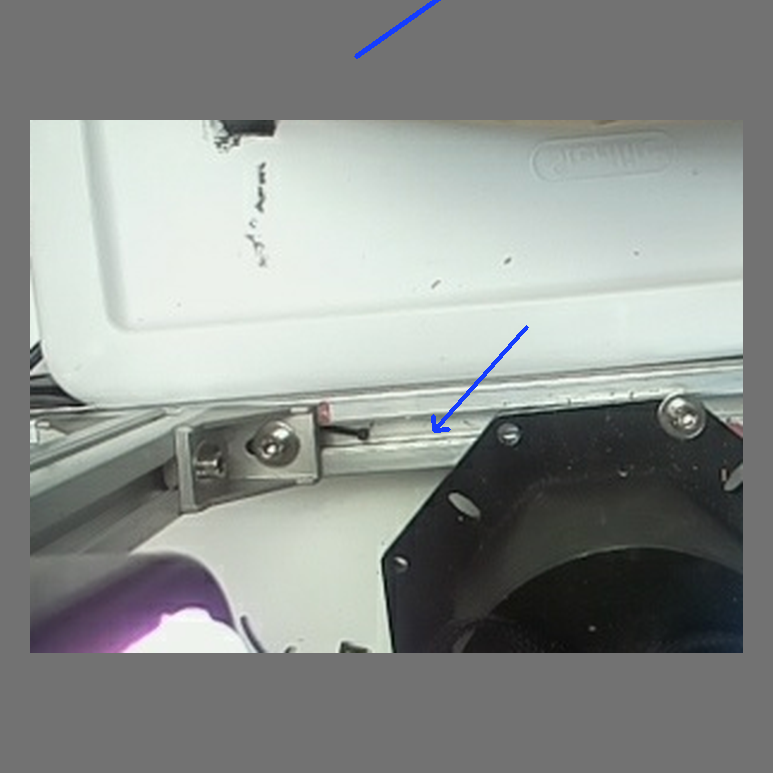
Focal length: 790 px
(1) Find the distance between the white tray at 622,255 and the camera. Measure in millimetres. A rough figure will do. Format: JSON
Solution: {"result_mm": 267}
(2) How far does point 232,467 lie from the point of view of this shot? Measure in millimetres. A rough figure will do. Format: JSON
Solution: {"result_mm": 288}
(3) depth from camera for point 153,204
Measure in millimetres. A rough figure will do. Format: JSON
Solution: {"result_mm": 288}
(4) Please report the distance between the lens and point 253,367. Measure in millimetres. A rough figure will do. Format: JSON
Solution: {"result_mm": 287}
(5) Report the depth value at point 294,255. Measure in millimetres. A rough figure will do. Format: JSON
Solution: {"result_mm": 282}
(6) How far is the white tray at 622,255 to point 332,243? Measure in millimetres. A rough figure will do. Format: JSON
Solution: {"result_mm": 102}
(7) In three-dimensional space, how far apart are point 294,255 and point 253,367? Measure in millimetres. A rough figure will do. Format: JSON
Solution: {"result_mm": 42}
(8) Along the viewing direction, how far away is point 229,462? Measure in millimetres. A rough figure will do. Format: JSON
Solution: {"result_mm": 288}
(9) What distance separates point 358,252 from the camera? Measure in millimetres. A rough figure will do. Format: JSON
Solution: {"result_mm": 279}
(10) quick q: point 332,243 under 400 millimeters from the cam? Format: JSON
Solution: {"result": true}
